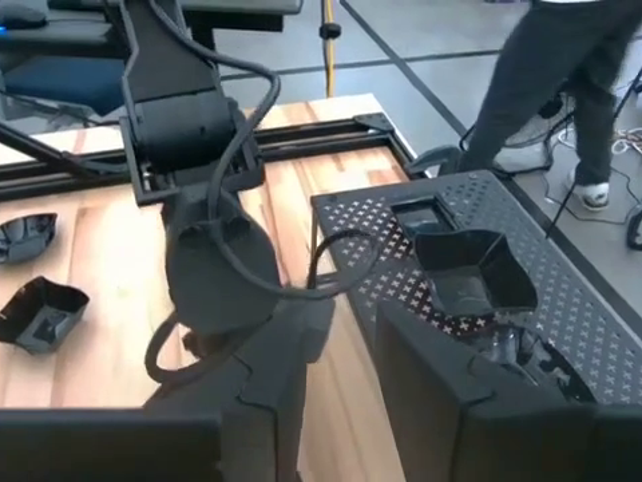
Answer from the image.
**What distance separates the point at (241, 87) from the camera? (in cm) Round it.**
Maybe 258 centimeters.

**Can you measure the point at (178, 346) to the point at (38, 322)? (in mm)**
About 163 millimeters, straight-line.

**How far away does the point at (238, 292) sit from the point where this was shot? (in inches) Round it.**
About 9 inches from the camera.

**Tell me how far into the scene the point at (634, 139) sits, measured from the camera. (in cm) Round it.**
Close to 234 centimeters.

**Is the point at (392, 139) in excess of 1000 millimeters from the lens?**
no

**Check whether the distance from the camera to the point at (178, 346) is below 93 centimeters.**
yes

